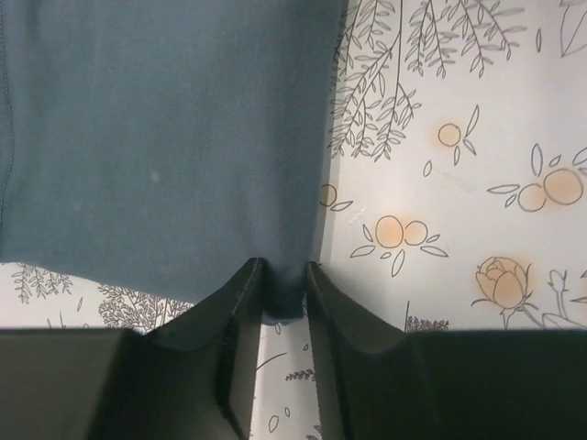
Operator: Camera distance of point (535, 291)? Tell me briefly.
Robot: Looks like 5.0in.
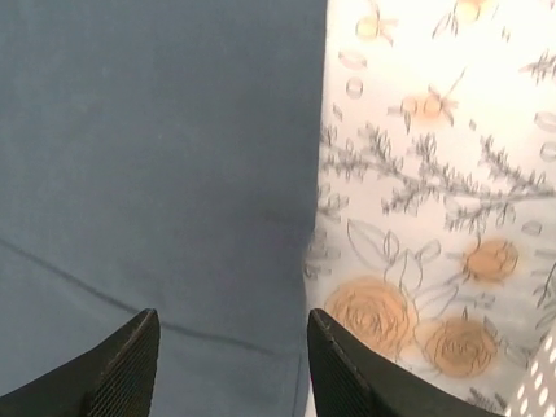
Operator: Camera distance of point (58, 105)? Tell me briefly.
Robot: Looks like 9.0in.
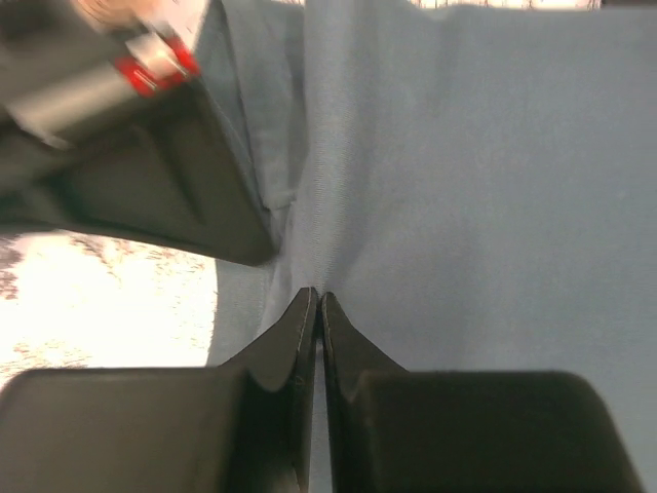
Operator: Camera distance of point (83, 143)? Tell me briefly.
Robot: Looks like 4.6in.
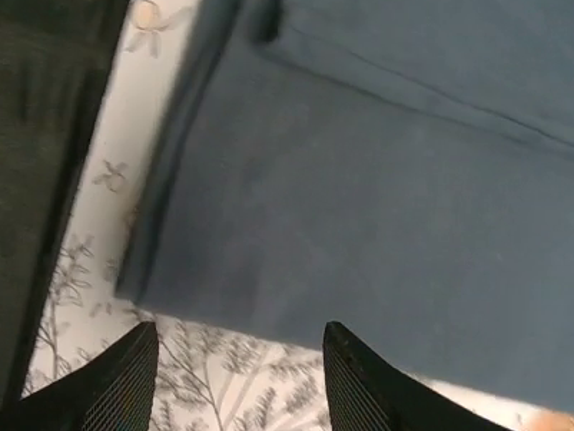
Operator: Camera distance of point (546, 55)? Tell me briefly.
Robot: Looks like 8.4in.
